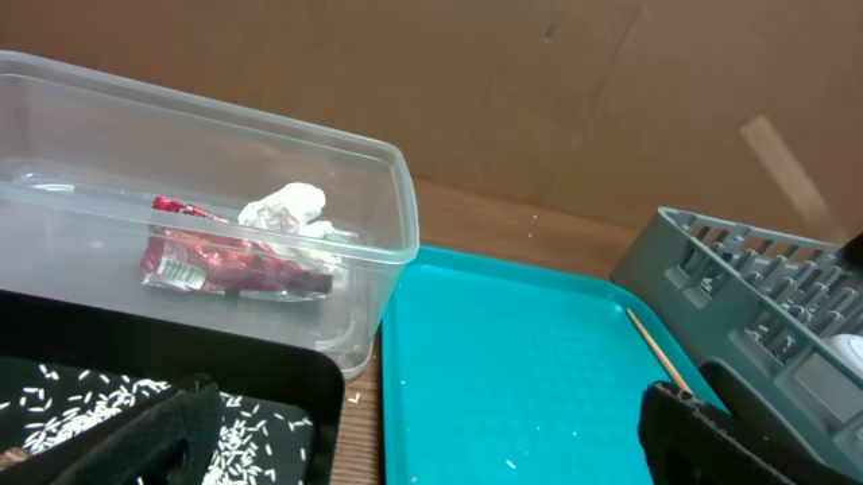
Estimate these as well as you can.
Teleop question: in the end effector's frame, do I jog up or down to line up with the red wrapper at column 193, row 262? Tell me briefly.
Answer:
You'd move down.
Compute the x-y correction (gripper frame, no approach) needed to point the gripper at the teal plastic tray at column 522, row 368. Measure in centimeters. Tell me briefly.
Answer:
Shift 7.4 cm right and 17.9 cm down.
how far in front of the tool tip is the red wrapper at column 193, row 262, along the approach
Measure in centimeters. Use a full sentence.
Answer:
Projected onto the approach axis, the distance from the fingertips to the red wrapper at column 193, row 262 comes to 13.5 cm.
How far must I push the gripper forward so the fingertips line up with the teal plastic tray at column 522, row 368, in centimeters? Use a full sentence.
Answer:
Only counting the approach direction, the teal plastic tray is forward of the fingertip plane by 20.8 cm.
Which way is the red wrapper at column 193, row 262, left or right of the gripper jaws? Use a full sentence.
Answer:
To bring the tool in line with the red wrapper at column 193, row 262, nudge it left.
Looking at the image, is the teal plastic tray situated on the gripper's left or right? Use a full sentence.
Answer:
To grasp the teal plastic tray, the jaws have to slide right.
